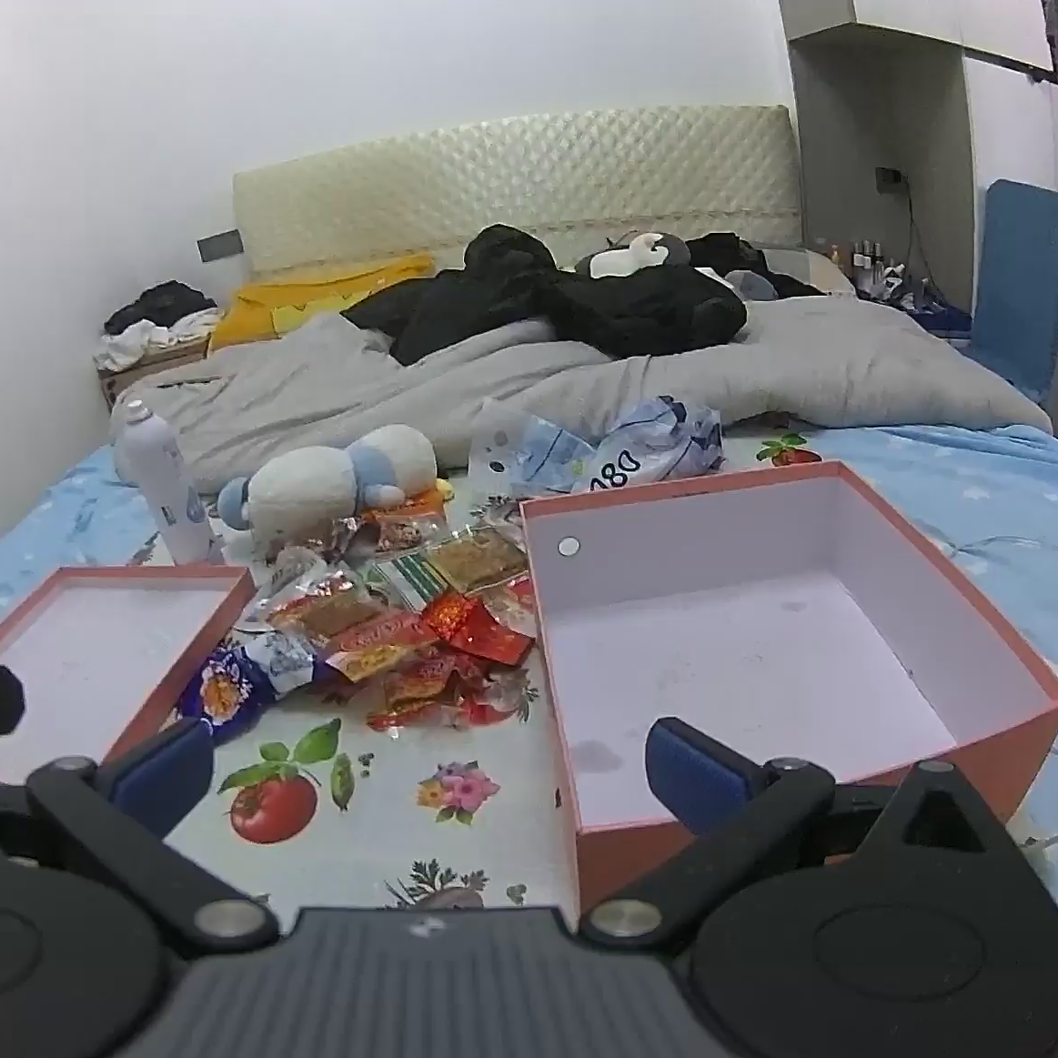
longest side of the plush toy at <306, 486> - 268 mm
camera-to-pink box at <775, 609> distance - 554 mm
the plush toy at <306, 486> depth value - 736 mm
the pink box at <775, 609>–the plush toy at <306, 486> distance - 500 mm
